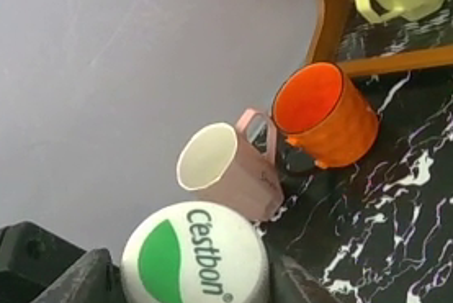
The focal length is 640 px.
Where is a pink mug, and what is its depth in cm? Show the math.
Location: (223, 167)
Opposite edges: (177, 175), (274, 163)
Apparent size = sqrt((274 - 177)^2 + (175 - 163)^2) = 98 px
Real size ≈ 11.0 cm
Distance from the camera = focal length * real size / apparent size = 640 * 11.0 / 98 = 71.8 cm
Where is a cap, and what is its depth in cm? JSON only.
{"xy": [193, 269], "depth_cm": 13.8}
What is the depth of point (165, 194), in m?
0.867
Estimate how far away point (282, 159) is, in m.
0.744
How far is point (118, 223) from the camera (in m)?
0.850
